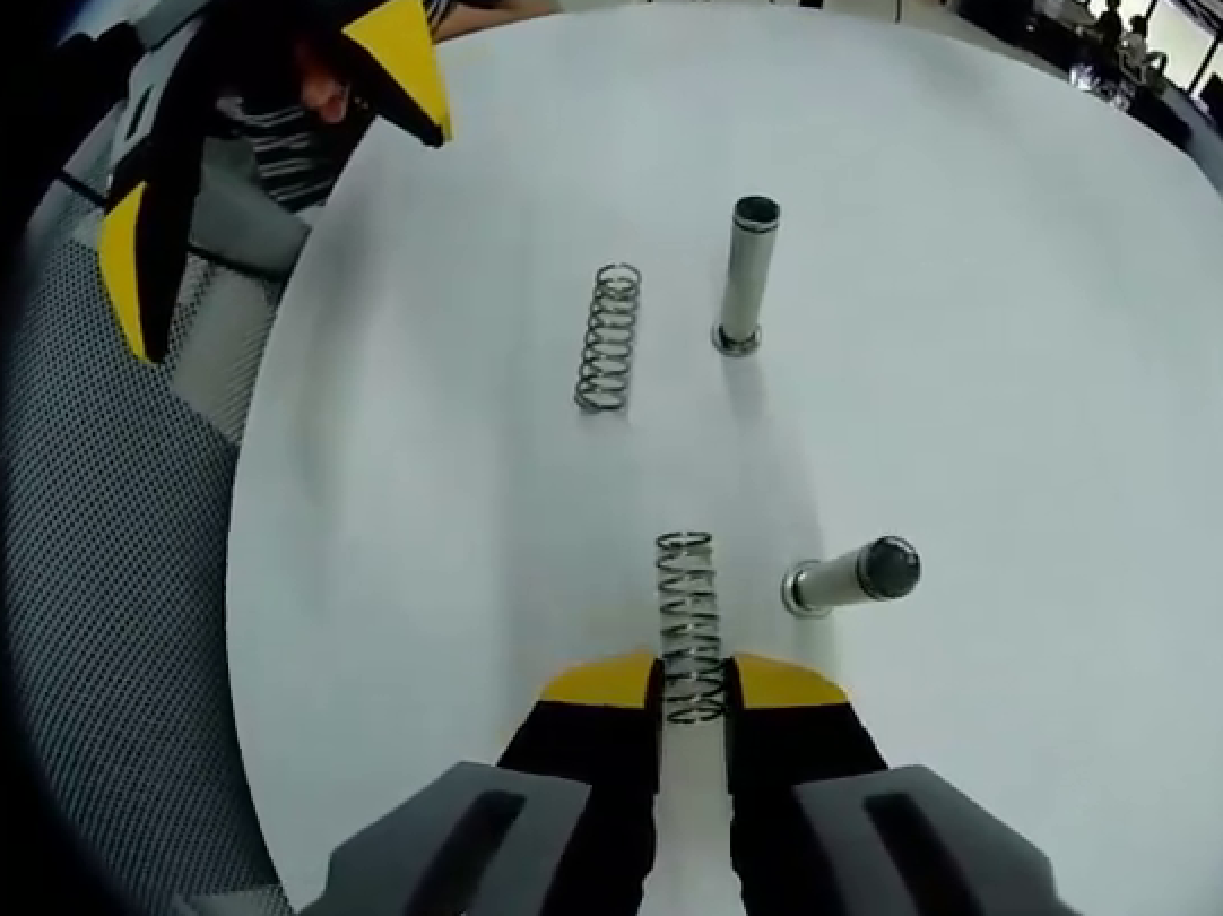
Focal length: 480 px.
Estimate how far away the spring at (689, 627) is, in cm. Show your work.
Real span ≈ 1.6 cm
Endpoints: (661, 629), (717, 626)
Apparent span = √((717 - 661)² + (629 - 626)²) = 56 px
Depth = focal length × real span / apparent span = 480 × 1.6 / 56 = 13.7 cm
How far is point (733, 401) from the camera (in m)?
0.15
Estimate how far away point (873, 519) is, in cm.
13.6
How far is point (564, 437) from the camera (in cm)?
14.7
